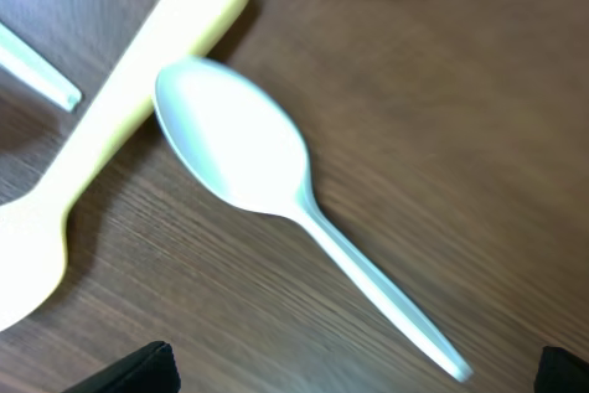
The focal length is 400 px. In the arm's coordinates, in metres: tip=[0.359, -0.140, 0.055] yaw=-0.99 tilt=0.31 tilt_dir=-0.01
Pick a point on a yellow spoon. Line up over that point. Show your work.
Yellow spoon: pixel (14, 238)
Where the gripper would land: (326, 274)
Error right in the picture ≈ -0.110 m
Error up in the picture ≈ 0.018 m
Picture right, in the arm's axes = (cos(yaw), sin(yaw)) = (cos(-0.99), sin(-0.99)) = (0.549, -0.836)
Picture up, in the arm's axes = (-sin(yaw), cos(yaw)) = (0.836, 0.549)
Move = error right * picture right + error up * picture up = -0.110 * (0.549, -0.836) + 0.018 * (0.836, 0.549) = (-0.045, 0.102) m
Target = tip + move = (0.359, -0.140) + (-0.045, 0.102) = (0.314, -0.038) m
Distance to move = sqrt((-0.045)^2 + 0.102^2) = 0.111 m
Already lined up (within 0.02 m)? 0.111 >= 0.02, so no
